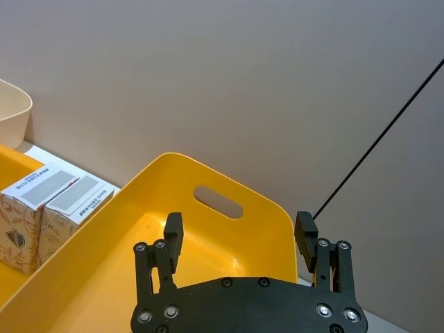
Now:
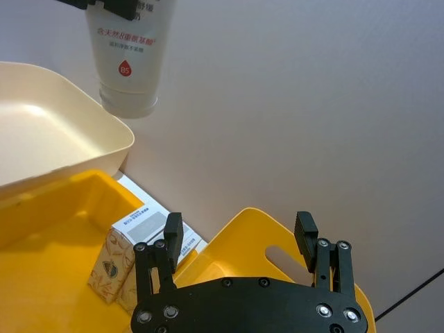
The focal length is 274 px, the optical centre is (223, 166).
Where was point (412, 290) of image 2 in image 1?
[327, 199]
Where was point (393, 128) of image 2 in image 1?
[289, 47]
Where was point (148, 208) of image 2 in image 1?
[48, 169]
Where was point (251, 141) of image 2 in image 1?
[157, 83]
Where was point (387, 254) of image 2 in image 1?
[302, 172]
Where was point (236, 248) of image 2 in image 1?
[166, 196]
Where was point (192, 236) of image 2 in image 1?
[103, 187]
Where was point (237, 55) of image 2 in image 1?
out of view
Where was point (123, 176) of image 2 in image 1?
[33, 147]
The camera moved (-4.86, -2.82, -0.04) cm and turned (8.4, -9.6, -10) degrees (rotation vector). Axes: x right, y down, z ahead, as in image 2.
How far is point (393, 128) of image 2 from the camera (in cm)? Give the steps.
Same point in image 1: (289, 47)
Lens distortion: small
Without the rotation = (289, 47) rotated by (-8.4, 9.6, 10) degrees = (352, 104)
Disparity in x = 352 - 393 = -41 px
Pixels from centre = 352 - 223 = 129 px
Depth = (focal length * move right - pixels from centre * move ahead) / disparity = (274 * (-4.86) - 129 * (-0.04)) / (-41) = (-1331.64 - (-5.16)) / (-41) = -1326.48 / (-41) = 32.4 cm
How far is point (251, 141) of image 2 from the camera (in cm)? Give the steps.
Same point in image 1: (157, 83)
Lens distortion: small
Without the rotation = (157, 83) rotated by (-8.4, 9.6, 10) degrees = (216, 121)
Disparity in x = 216 - 251 = -35 px
Pixels from centre = 216 - 223 = -7 px
Depth = (focal length * move right - pixels from centre * move ahead) / disparity = (274 * (-4.86) - (-7) * (-0.04)) / (-35) = (-1331.64 - 0.28) / (-35) = -1331.92 / (-35) = 38.1 cm
